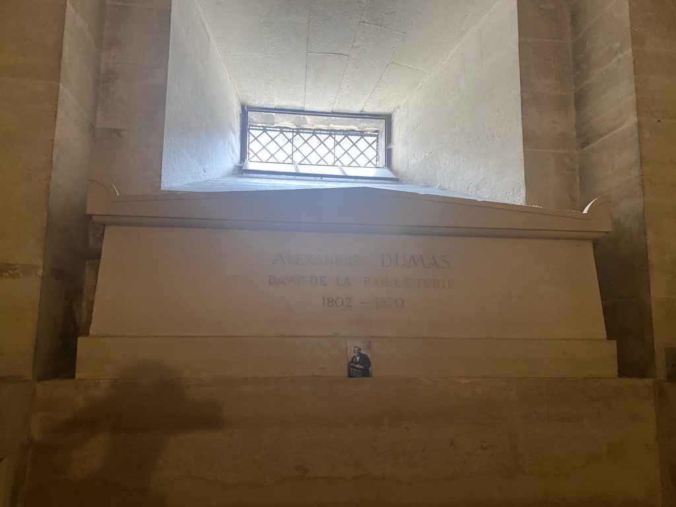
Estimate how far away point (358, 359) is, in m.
2.01
